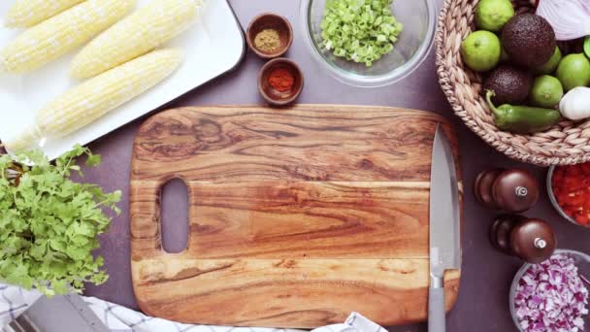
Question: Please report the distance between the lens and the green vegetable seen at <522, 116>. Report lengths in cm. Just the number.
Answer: 93.7

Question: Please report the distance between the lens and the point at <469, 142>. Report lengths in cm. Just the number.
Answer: 104.3

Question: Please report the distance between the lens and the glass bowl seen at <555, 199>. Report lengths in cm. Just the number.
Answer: 102.1

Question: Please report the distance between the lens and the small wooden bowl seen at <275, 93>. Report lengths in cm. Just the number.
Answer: 101.3

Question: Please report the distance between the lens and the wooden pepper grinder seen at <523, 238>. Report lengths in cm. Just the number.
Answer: 96.7

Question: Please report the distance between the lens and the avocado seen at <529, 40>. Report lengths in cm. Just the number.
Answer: 90.5

